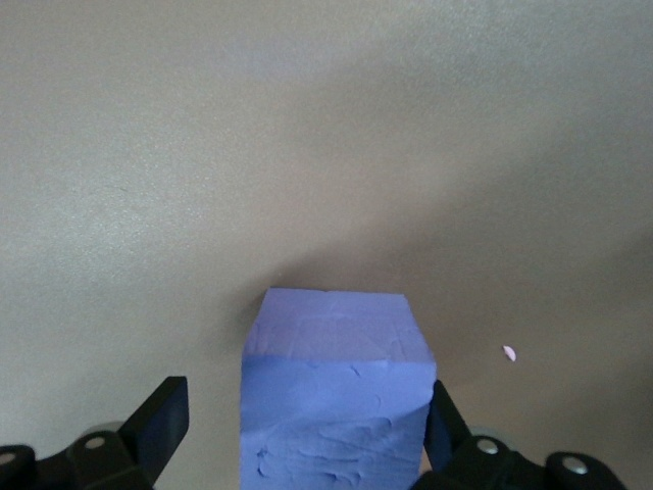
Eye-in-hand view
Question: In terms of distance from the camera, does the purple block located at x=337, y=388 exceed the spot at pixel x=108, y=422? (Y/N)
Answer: N

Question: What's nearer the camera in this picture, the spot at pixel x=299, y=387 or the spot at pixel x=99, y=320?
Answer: The spot at pixel x=299, y=387

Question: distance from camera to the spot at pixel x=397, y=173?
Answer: 166mm

